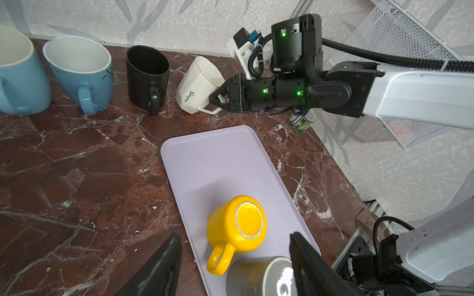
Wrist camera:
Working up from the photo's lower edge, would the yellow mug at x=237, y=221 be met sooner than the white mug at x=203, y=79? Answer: yes
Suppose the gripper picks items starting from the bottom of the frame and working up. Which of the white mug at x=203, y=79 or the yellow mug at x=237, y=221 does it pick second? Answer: the white mug
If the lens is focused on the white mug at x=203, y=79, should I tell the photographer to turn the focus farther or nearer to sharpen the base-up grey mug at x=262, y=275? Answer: nearer
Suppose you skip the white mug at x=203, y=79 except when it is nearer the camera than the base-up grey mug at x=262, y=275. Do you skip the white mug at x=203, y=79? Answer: yes
